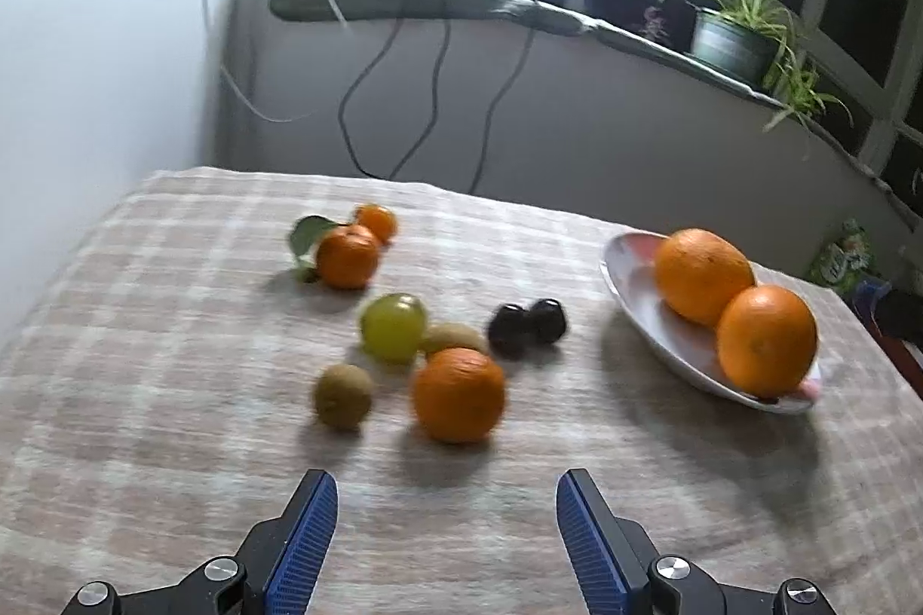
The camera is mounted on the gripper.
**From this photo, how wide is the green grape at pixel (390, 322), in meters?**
0.031 meters

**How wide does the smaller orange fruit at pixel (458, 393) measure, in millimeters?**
37 millimeters

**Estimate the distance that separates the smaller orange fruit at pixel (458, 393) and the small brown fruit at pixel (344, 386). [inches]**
1.7 inches

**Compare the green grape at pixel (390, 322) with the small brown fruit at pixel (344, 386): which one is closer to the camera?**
the small brown fruit

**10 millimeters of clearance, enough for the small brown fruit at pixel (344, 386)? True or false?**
false

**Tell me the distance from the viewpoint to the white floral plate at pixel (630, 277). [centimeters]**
29.6 centimeters

